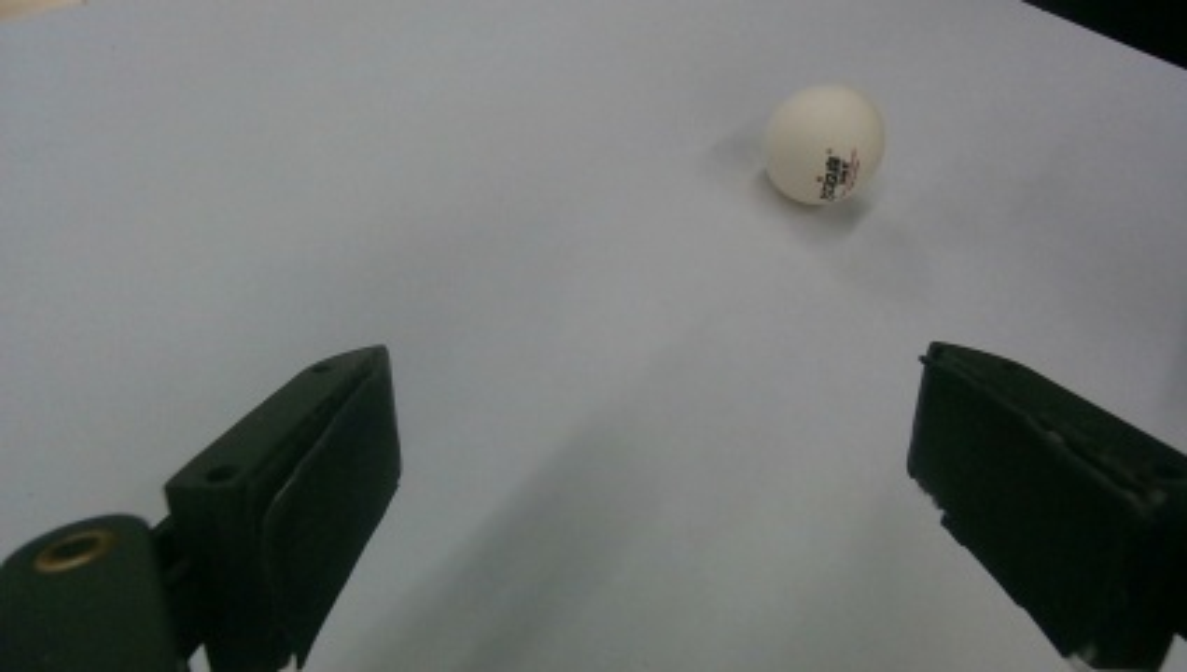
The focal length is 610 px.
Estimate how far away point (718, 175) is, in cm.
22.6
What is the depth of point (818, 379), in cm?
17.7
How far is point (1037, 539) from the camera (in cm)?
6.2
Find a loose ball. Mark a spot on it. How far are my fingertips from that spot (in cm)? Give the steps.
Where the fingertips would meet: pixel (645, 376), depth: about 11.4 cm
Loose ball: pixel (824, 141), depth: about 19.3 cm
Ahead = object depth - fingertip depth = 19.3 - 11.4 = 7.9 cm
Right of the fingertips: about 6.4 cm
Down from the fingertips: about -7.0 cm
Straight-line distance = sqrt(ahead^2 + right^2 + down^2) = sqrt(7.9^2 + 6.4^2 + (-7.0)^2) = 12.3 cm
